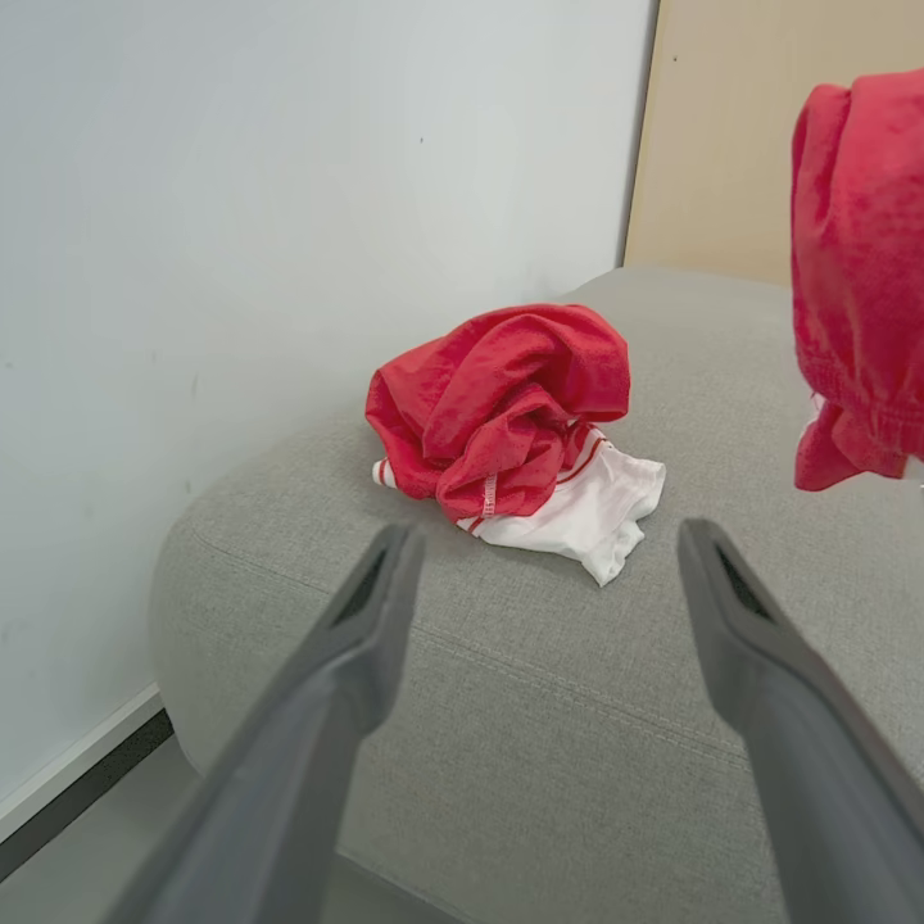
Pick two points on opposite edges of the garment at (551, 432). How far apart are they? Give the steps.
True span: about 19.7 cm
Edges: (399, 356), (661, 487)
Span in the image = sqrt((661 - 399)^2 + (487 - 356)^2) = 293 px
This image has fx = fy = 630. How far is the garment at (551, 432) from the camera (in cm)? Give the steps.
Depth = focal length * true span / span in the image = 630 * 19.7 / 293 = 42.4 cm
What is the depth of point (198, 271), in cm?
54.2
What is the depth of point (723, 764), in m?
0.316
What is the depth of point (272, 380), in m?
0.658
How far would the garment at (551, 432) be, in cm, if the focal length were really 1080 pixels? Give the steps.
Depth = focal length * true span / span in the image = 1080 * 19.7 / 293 = 72.6 cm
